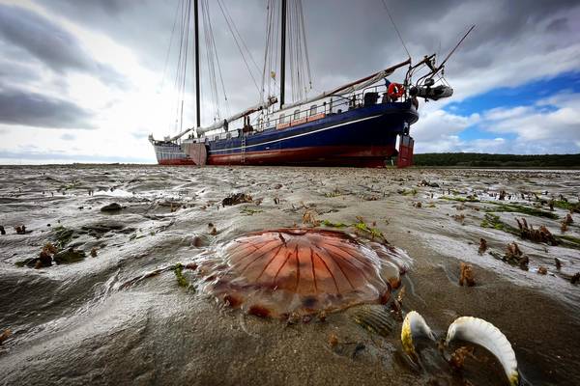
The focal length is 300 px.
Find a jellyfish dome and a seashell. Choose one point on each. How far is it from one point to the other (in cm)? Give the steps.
Jellyfish dome: at (303, 271), depth ≈ 24.3 cm
Seashell: at (414, 332), depth ≈ 20.2 cm
Gap in the image plane ≈ 7.9 cm
Depth gap = 24.3 - 20.2 = 4.1 cm
Distance = √(gap in the image plane² + depth gap²) = √(7.9² + 4.1²) = 8.9 cm
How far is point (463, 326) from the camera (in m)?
0.197
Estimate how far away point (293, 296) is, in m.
0.229
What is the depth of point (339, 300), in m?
0.229
